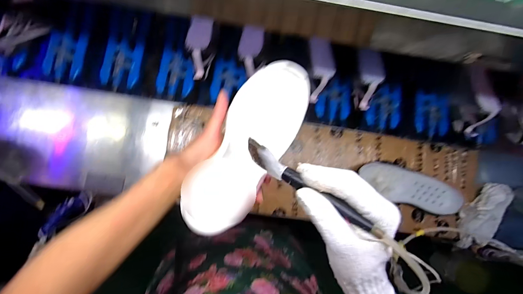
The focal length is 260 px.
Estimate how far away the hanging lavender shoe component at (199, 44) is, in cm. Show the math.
Edges: (199, 16), (198, 80)
Physical span ≈ 14.9 cm
Span in pixels = √((199 - 198)² + (80 - 16)²) = 64 px
Depth = focal length × physical span / span in pixels = 260 × 14.9 / 64 = 60.5 cm
